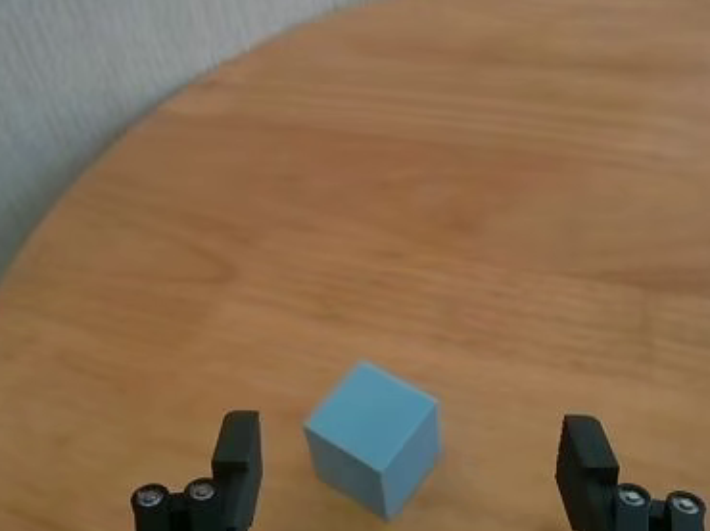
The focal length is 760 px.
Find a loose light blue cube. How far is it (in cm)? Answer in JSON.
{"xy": [375, 436], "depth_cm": 22.3}
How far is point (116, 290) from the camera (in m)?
0.323
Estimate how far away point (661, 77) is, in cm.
39.7
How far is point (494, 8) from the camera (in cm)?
47.0
